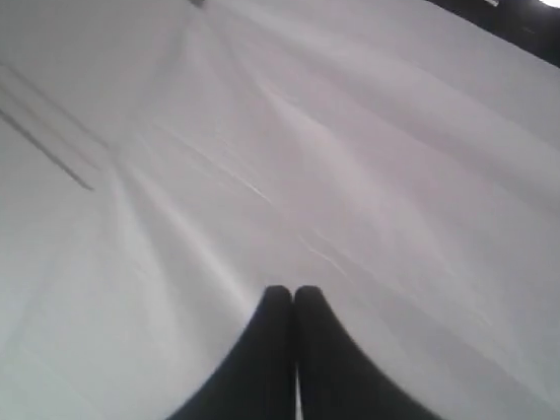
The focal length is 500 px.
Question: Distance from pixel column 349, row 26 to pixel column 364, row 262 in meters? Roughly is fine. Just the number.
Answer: 0.25

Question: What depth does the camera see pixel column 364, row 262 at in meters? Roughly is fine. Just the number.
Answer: 0.50

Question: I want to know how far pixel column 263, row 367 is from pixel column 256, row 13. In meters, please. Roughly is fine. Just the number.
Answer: 0.53

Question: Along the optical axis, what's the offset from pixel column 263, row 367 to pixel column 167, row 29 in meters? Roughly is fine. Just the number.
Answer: 0.50

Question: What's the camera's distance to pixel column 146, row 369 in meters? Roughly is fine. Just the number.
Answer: 0.55

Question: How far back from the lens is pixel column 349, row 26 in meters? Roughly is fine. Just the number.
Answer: 0.53

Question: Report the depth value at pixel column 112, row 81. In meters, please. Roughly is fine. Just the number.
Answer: 0.60

